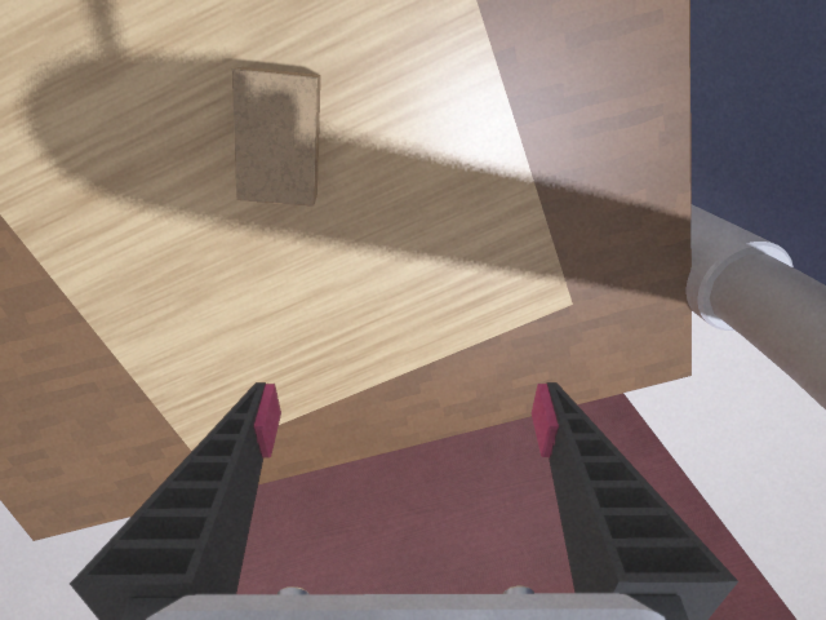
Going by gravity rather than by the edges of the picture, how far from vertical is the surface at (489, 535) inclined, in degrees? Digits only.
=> 0
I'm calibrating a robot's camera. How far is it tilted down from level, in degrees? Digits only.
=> 64
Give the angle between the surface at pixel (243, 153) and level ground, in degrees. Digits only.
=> 1
